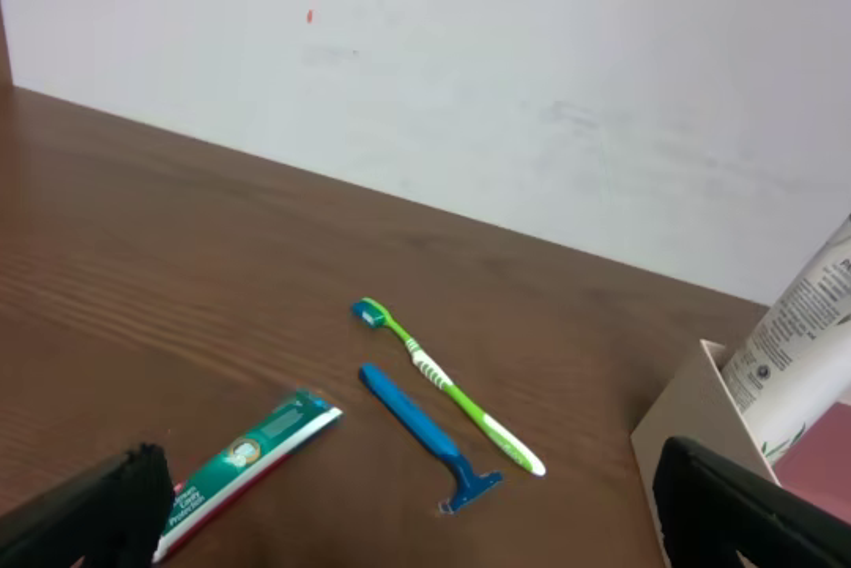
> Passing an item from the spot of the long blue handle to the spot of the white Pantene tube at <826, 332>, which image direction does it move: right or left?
Right.
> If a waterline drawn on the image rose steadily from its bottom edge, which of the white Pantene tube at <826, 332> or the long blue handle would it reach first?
The long blue handle.
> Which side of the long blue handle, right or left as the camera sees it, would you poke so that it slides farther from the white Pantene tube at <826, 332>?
Right.
